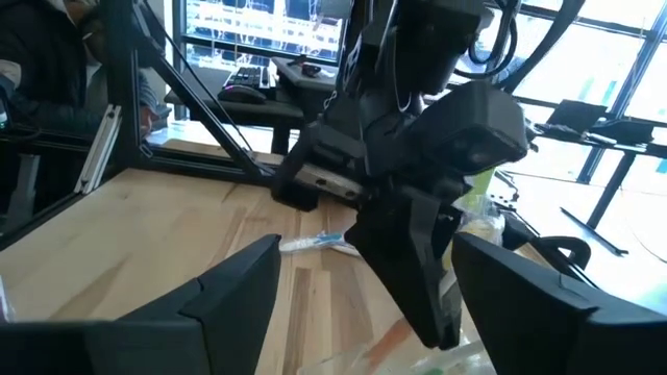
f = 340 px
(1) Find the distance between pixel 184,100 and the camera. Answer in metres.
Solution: 0.560 metres.
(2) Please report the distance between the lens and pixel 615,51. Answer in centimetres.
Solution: 332.9 centimetres.
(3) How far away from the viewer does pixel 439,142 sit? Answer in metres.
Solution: 0.195 metres.
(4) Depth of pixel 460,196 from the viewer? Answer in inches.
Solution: 8.6 inches.
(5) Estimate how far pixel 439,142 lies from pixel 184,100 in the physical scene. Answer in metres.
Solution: 0.497 metres.
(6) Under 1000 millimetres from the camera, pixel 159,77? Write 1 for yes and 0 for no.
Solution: 1
